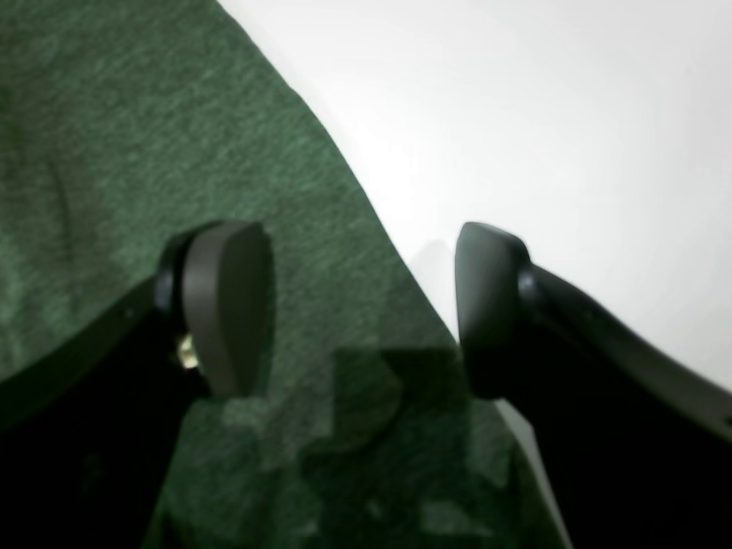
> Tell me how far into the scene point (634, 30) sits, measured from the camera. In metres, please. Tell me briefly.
Point (634, 30) appears at a camera distance of 0.154 m.
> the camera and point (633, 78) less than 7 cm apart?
nope
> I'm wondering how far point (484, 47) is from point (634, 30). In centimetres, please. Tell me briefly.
The estimated distance from point (484, 47) to point (634, 30) is 5.7 cm.
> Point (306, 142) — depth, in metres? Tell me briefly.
Point (306, 142) has a depth from the camera of 0.145 m.
